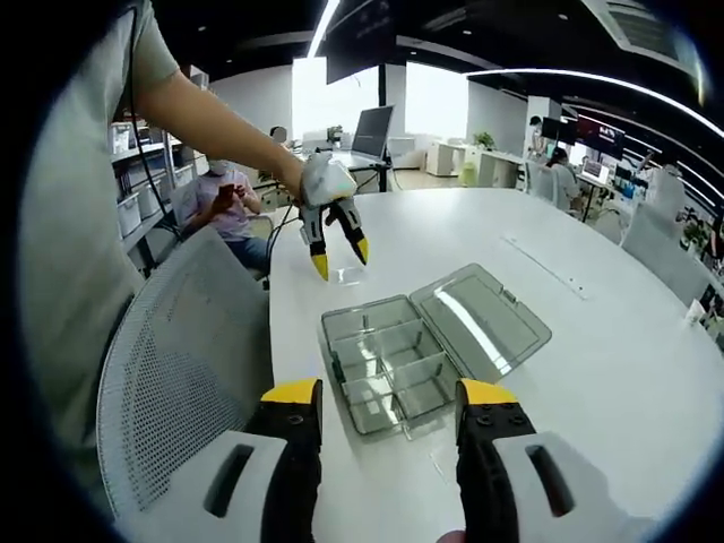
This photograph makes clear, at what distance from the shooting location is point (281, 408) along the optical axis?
0.076 m

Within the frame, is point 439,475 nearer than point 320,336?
Yes

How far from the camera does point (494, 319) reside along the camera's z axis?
27.0 cm

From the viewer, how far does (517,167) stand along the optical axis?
3.213 meters

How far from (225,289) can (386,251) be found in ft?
1.087

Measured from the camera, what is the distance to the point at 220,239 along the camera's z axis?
1.013ft

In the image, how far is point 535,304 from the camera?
0.368 metres

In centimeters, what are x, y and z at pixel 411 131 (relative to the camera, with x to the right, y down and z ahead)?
(57.1, -272.7, 389.0)

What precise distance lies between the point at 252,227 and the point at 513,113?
226.23 inches

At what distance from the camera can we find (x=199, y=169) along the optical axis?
6.165 ft

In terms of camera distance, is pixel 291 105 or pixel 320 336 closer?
pixel 320 336

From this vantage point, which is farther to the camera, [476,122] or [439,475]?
[476,122]

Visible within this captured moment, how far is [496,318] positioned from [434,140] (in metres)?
4.730

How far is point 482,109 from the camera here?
3.782 meters

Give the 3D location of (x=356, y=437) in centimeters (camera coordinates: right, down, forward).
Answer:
(-2.5, 16.7, 20.6)

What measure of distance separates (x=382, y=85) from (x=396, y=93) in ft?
11.772

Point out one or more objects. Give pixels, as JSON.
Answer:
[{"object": "open clear box", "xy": [390, 364]}, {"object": "grey mesh chair", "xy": [181, 362]}]

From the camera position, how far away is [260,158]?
32.0 cm
